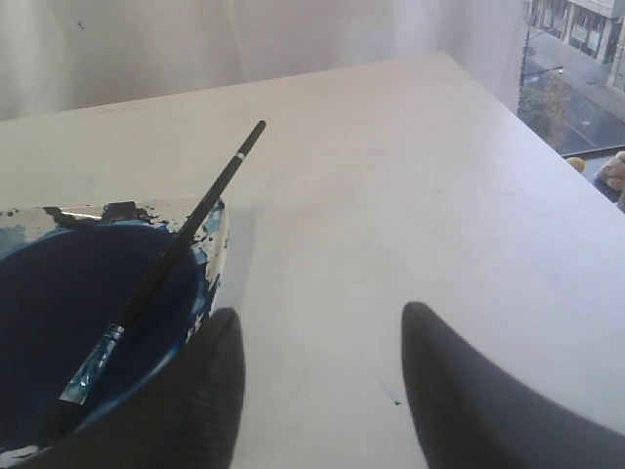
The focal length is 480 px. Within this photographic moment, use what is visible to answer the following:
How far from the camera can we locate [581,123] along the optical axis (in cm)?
199.2

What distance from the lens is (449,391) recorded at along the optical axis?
3.27 inches

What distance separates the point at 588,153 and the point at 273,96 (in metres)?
1.577

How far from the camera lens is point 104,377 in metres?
0.301

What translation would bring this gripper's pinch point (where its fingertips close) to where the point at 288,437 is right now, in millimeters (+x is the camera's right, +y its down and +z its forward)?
(-14, 87, 141)

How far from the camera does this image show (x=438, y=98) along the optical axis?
580 millimetres

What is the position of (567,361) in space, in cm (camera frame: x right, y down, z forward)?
(14.6, 8.4, 27.7)

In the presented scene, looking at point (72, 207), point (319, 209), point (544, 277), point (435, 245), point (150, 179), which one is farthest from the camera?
point (150, 179)

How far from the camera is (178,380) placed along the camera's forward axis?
85 mm

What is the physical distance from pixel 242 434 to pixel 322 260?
0.469ft

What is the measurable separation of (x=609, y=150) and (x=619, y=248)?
67.95 inches

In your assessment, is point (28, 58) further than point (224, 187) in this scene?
Yes

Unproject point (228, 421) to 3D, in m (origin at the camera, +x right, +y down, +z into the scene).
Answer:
(-0.018, 0.045, 0.104)

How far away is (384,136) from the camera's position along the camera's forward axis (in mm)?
521

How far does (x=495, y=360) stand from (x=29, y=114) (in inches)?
30.93

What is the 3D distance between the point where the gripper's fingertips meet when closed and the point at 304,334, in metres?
0.201

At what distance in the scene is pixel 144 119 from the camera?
0.639 m

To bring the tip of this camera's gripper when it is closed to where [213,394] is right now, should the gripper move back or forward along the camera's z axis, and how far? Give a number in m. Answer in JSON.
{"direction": "back", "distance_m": 0.026}

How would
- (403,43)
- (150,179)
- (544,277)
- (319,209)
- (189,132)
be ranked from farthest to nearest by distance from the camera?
(403,43), (189,132), (150,179), (319,209), (544,277)

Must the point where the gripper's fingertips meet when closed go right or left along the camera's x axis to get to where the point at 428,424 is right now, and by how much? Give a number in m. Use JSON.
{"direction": "right", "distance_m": 0.022}

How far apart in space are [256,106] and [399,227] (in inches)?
12.35

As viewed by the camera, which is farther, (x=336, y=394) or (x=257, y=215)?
(x=257, y=215)

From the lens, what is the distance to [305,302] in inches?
13.35

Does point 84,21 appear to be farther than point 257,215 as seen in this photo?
Yes

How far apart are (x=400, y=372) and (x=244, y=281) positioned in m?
0.136

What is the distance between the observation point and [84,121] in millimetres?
658

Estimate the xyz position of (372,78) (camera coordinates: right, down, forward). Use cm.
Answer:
(8.3, -18.4, 65.5)
